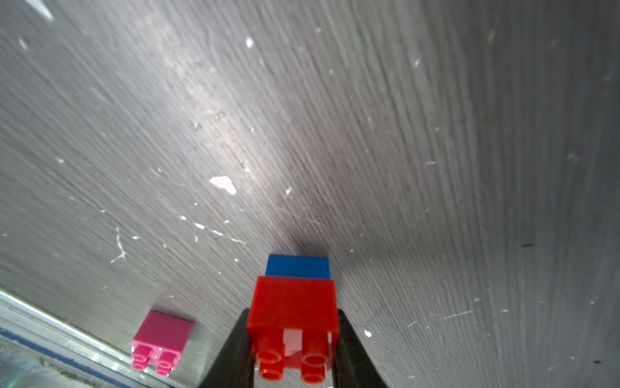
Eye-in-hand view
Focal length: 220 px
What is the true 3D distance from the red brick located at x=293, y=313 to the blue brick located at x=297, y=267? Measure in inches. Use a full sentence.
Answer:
Going straight from the red brick located at x=293, y=313 to the blue brick located at x=297, y=267 covers 1.1 inches.
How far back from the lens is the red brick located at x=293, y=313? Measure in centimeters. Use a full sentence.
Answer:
The red brick located at x=293, y=313 lies at roughly 7.9 centimeters from the camera.
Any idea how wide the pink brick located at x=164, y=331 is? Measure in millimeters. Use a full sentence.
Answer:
The estimated width of the pink brick located at x=164, y=331 is 32 millimeters.
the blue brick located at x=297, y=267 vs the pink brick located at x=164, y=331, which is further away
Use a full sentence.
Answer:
Between the pink brick located at x=164, y=331 and the blue brick located at x=297, y=267, the one that lies farther from the camera is the pink brick.
